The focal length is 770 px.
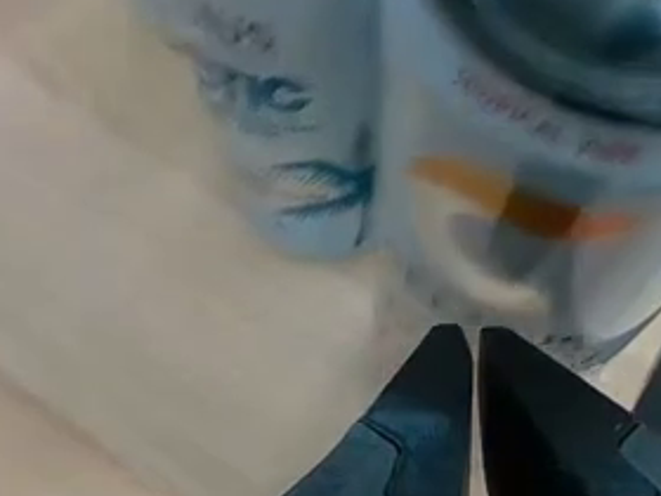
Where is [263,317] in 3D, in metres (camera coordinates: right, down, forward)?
(-0.019, 0.020, 0.226)

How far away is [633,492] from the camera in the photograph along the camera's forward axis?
60mm

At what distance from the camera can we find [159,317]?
0.227 meters

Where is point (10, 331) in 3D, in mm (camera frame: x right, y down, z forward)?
(-89, 24, 227)

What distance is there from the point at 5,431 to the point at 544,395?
333 millimetres

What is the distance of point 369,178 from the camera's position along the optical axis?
190 mm

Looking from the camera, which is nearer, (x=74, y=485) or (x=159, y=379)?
(x=159, y=379)

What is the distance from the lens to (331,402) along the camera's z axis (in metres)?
0.214

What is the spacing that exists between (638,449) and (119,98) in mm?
226

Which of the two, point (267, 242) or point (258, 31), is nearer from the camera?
point (258, 31)

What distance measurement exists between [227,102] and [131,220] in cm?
8.5

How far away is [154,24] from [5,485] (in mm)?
215

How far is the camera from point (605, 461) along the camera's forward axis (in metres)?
0.066

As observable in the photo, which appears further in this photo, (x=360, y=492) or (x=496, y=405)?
(x=496, y=405)

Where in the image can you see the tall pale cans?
(612, 76)

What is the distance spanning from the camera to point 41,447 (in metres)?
0.358

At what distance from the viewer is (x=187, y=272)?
0.233 m

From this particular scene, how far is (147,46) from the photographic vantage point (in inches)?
10.58
